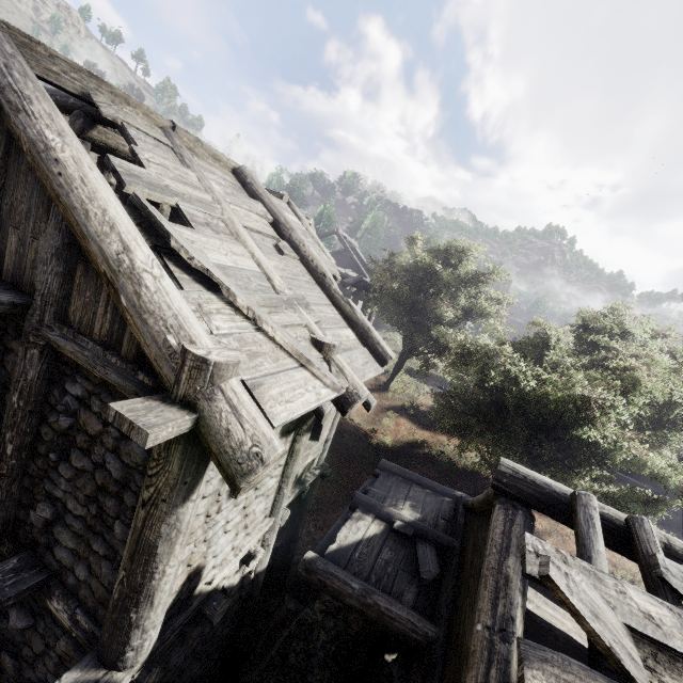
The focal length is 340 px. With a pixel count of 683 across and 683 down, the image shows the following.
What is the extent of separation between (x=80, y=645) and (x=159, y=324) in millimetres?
3718

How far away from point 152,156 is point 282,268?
8.89 feet

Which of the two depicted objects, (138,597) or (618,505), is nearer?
(138,597)

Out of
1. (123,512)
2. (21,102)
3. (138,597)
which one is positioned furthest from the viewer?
(21,102)

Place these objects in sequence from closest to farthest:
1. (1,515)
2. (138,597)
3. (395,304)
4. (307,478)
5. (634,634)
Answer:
(634,634) < (138,597) < (1,515) < (307,478) < (395,304)

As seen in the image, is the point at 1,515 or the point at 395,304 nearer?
the point at 1,515

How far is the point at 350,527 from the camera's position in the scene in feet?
22.8

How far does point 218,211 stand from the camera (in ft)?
19.9

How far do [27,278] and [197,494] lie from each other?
348 centimetres

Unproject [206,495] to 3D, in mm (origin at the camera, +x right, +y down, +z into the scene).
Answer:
(-1536, 1754, 3885)

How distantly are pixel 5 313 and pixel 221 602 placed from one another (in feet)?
15.0

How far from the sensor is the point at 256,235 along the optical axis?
6.91 m

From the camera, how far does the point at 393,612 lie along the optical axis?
5.21m

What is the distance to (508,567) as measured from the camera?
146 inches

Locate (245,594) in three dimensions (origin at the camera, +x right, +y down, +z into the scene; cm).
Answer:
(-169, 449, 605)

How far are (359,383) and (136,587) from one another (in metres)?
3.53

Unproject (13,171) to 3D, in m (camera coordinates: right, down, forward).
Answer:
(-4.11, -2.13, 4.28)

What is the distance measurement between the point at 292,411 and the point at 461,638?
352 cm

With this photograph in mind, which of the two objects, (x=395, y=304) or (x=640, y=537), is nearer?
(x=640, y=537)

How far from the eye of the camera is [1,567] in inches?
155

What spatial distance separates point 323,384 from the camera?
15.9 ft

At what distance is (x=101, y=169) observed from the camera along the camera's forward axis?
10.1 metres

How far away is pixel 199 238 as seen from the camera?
494cm
